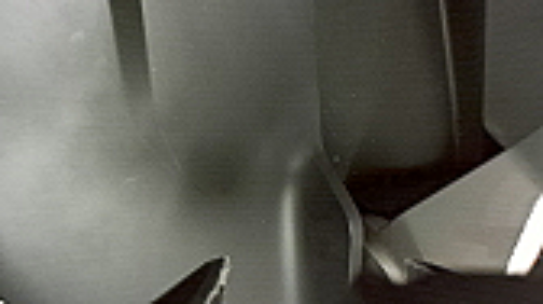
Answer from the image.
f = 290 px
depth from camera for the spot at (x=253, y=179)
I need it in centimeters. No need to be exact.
21 centimeters.
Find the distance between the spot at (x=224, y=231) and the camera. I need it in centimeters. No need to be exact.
21 centimeters.
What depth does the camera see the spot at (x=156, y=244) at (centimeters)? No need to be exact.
19 centimeters.
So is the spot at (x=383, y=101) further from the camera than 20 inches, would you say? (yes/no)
No.
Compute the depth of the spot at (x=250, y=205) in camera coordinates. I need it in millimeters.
213 millimeters.
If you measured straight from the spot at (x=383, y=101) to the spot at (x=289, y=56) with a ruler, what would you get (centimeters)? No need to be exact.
12 centimeters.
